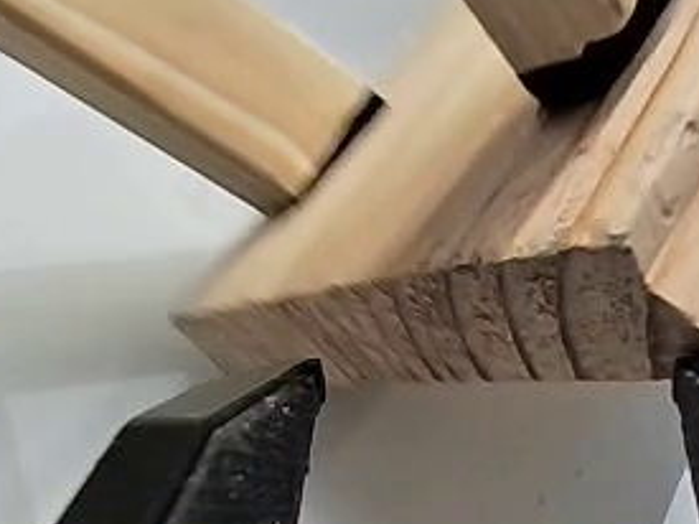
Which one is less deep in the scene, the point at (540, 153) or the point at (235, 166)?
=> the point at (540, 153)
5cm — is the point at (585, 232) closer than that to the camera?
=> no
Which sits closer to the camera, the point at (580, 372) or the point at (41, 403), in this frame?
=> the point at (580, 372)
